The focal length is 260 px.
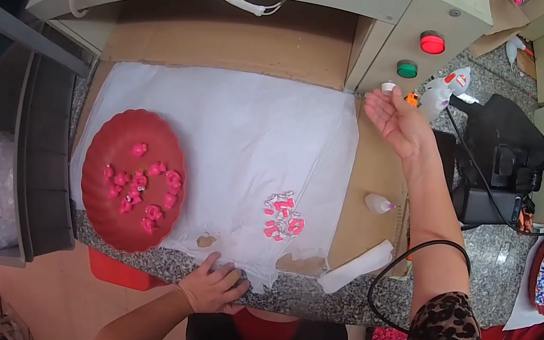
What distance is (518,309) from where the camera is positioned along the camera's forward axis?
35.9 centimetres

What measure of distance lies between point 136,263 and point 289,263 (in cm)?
32.0

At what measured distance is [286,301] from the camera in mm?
431

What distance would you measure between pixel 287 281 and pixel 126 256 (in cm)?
34.4

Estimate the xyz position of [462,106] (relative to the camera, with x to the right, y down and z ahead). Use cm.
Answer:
(38.4, -14.2, 42.6)

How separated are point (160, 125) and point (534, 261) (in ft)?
2.905

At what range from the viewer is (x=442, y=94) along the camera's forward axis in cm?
36.3

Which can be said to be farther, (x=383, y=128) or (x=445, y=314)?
(x=383, y=128)

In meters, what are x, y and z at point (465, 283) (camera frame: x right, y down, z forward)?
(0.256, 0.153, 0.259)

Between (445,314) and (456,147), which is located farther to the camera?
(456,147)

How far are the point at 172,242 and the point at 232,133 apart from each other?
0.226m

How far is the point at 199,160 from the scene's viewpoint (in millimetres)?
444

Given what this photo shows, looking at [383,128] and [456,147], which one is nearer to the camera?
[383,128]

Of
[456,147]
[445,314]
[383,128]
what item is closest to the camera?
[445,314]

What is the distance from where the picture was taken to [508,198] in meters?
0.350

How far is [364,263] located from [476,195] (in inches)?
9.81

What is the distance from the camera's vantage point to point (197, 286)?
16.18 inches

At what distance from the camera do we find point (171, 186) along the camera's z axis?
1.431ft

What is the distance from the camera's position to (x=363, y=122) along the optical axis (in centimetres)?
42.7

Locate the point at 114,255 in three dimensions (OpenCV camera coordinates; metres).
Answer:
(-0.355, 0.175, 0.479)

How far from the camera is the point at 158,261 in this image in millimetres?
462

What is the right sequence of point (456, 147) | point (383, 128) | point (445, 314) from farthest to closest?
1. point (456, 147)
2. point (383, 128)
3. point (445, 314)

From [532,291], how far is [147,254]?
883mm
